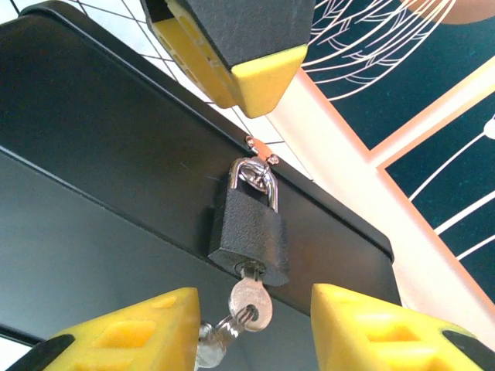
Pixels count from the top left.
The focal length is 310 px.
Query: For reaching the key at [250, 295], does the padlock go up or down in the picture?
Result: down
Query: Would going 40 millimeters forward take the gripper's fingertips beyond the padlock?
Result: yes
